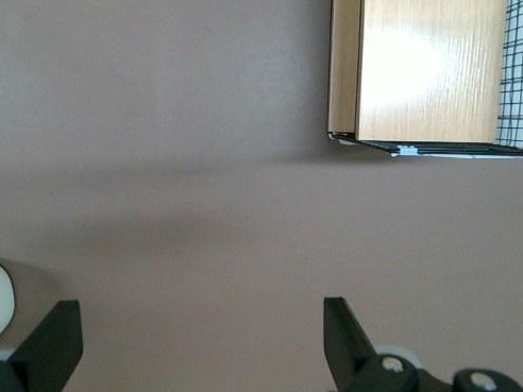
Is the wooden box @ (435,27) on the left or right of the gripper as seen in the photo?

right

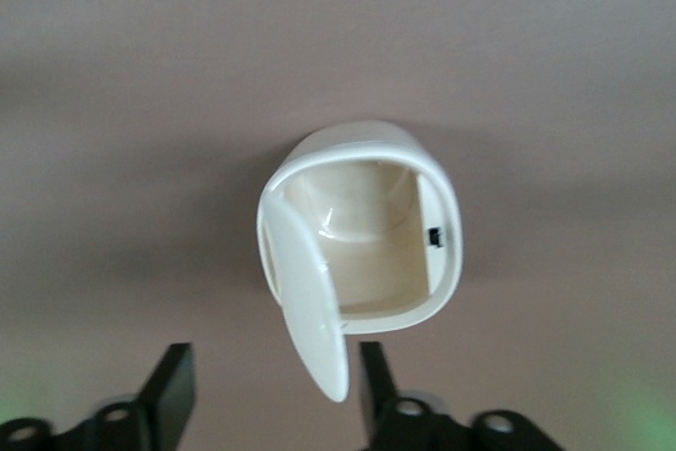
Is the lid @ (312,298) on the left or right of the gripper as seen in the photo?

right

